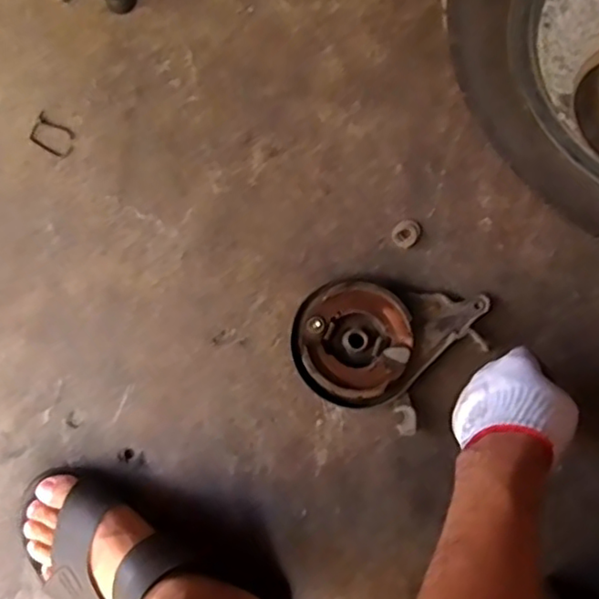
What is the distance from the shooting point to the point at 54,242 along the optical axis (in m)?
0.618

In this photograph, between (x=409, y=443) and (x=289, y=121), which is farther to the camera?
(x=289, y=121)

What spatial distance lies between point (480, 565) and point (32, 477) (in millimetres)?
432

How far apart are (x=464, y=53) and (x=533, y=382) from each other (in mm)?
279

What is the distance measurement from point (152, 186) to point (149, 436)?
0.815 feet

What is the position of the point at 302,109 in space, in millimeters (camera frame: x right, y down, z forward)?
(3, -198, 642)

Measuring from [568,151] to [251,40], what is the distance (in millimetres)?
343

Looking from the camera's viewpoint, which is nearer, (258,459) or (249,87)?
(258,459)

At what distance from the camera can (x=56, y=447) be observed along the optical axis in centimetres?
58.1

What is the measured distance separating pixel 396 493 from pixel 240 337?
208 mm

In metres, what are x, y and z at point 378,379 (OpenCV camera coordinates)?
(0.072, 0.073, 0.560)

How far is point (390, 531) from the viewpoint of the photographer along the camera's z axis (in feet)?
1.884

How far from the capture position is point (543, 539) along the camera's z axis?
569 mm

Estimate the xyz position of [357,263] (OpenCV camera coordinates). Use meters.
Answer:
(0.057, -0.035, 0.607)

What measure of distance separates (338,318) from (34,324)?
0.970 ft

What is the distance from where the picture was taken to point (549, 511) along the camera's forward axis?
0.573 meters

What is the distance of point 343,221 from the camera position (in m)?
0.616

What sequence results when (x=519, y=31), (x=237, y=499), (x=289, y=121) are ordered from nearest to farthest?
1. (x=519, y=31)
2. (x=237, y=499)
3. (x=289, y=121)

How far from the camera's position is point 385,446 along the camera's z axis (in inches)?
22.92

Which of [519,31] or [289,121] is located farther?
[289,121]

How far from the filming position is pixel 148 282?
0.604m

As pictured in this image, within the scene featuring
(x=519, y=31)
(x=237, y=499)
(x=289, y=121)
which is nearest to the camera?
(x=519, y=31)

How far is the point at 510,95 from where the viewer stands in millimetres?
538
